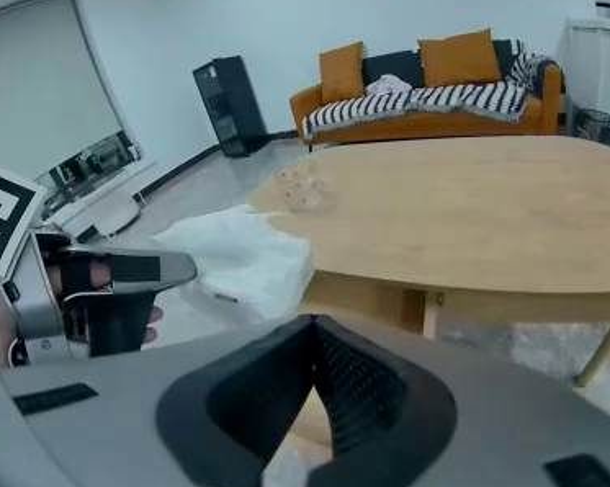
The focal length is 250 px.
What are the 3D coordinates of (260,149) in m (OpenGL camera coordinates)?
(-0.507, 1.042, -2.609)

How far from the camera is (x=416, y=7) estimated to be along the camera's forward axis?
1177 mm

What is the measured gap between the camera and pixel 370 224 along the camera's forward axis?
42.5 centimetres

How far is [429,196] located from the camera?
0.429 meters

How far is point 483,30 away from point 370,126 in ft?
3.583

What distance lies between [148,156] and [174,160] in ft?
1.107

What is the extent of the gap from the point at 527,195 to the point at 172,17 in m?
3.645

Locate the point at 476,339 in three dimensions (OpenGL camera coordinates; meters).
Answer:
(0.471, -0.286, -0.604)

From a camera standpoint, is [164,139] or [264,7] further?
[164,139]

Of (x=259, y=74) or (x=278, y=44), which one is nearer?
(x=278, y=44)

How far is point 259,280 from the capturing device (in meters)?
0.201

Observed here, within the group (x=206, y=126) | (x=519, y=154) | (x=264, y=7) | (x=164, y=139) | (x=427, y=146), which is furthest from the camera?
(x=206, y=126)

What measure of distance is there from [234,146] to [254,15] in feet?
4.504

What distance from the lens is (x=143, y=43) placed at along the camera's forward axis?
6.306 feet

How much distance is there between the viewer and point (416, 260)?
0.336m

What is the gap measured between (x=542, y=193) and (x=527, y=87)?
4.075 ft

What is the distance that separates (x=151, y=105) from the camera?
2284mm

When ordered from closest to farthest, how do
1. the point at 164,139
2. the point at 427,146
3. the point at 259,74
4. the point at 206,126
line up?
1. the point at 427,146
2. the point at 259,74
3. the point at 164,139
4. the point at 206,126

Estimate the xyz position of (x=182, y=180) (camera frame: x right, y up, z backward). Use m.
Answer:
(-1.426, 0.687, -2.636)

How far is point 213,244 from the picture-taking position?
216 mm

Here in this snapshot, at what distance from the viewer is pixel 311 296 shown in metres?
0.490

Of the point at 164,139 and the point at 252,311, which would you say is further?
the point at 164,139

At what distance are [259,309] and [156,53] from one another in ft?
11.002
